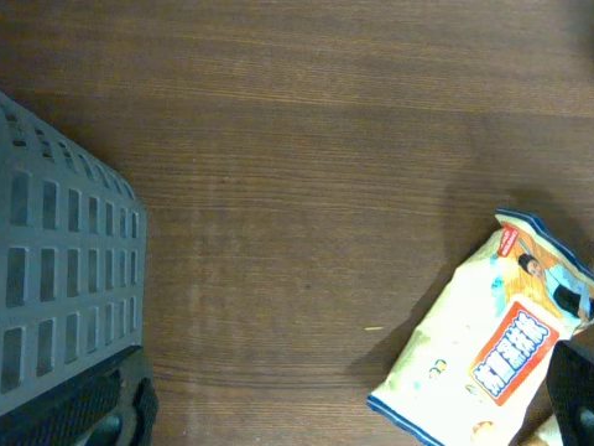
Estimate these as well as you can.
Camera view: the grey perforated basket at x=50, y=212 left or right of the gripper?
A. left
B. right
A

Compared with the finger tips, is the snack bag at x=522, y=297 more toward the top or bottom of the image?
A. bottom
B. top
B

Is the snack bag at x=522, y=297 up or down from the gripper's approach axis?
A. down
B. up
A

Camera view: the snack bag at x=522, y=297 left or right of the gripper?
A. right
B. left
A

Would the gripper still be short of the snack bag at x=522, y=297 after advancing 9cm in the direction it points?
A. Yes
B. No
A

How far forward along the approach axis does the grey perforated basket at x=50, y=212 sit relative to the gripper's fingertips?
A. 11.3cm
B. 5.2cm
A

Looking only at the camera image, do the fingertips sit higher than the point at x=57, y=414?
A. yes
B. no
A

